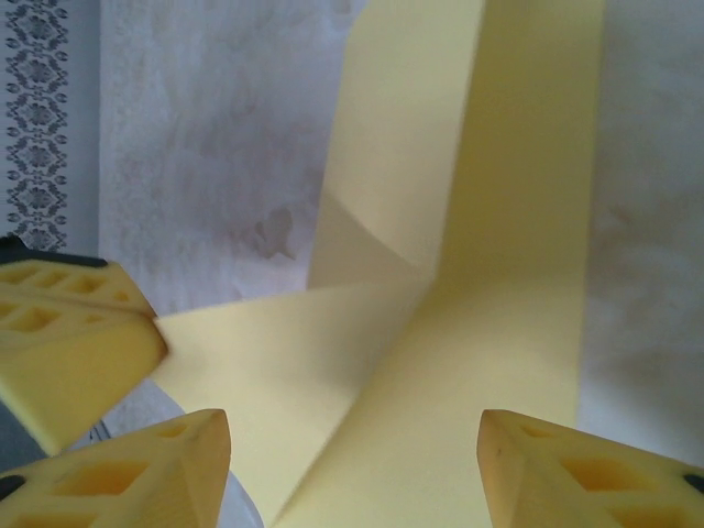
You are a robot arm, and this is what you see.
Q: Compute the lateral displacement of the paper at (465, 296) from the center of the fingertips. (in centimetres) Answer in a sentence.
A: The TCP must translate sideways to align with the paper at (465, 296), by 3.5 centimeters right.
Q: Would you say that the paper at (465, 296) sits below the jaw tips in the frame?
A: No.
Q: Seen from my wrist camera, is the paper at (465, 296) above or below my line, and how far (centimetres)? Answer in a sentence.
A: Measured in the wrist cam image, the paper at (465, 296)'s vertical distance from the end effector's aim line is 0.6 centimeters up.
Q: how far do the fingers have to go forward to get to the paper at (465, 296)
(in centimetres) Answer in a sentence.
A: Along the tool axis, the paper at (465, 296) sits beyond the tool tip by 4.9 centimeters.
